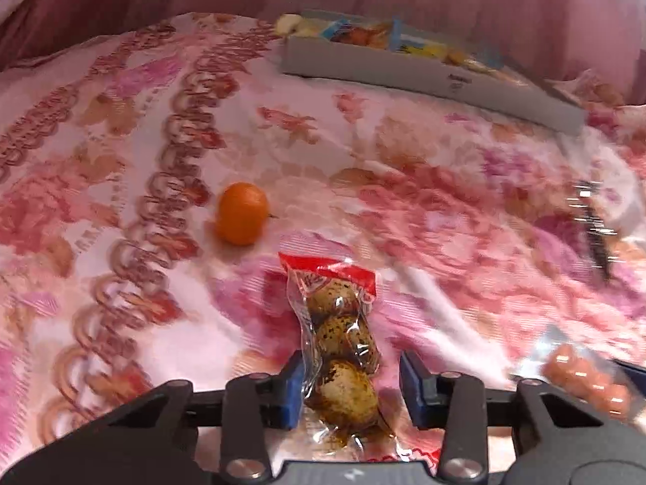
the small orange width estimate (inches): 1.2
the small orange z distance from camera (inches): 7.8
